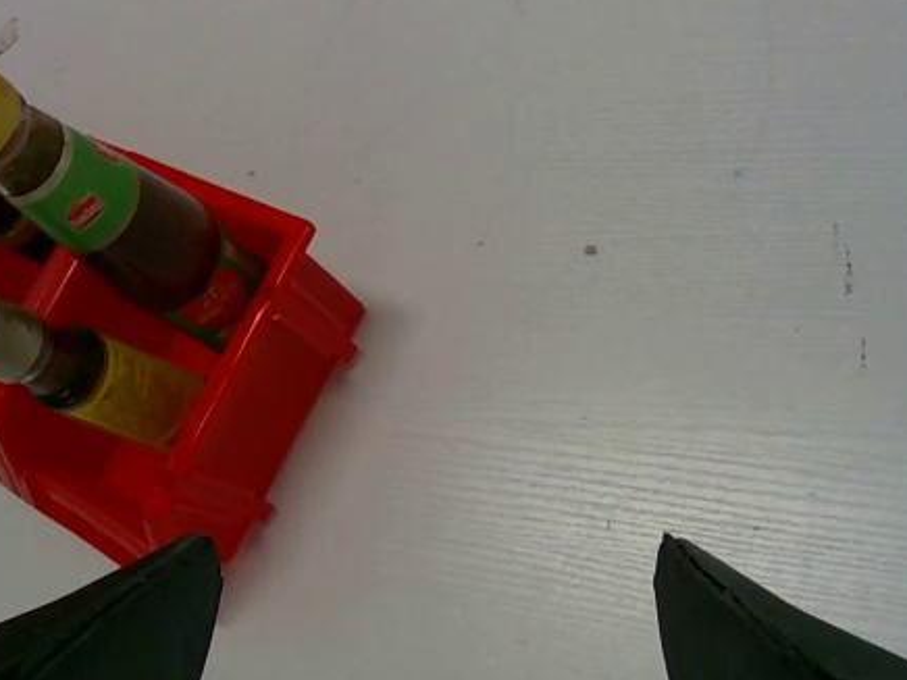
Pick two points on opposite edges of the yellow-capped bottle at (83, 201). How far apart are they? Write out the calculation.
True span ≈ 3.8 cm
Edges: (58, 239), (116, 153)
Span in the image = sqrt((116 - 58)^2 + (239 - 153)^2) = 104 px
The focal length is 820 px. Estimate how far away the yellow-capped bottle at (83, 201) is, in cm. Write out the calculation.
Depth = focal length * true span / span in the image = 820 * 3.8 / 104 = 30.0 cm
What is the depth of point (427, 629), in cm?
36.5
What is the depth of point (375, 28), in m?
0.46
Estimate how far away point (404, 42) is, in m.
0.45
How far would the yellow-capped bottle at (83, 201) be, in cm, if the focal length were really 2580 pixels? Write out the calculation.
Depth = focal length * true span / span in the image = 2580 * 3.8 / 104 = 94.3 cm
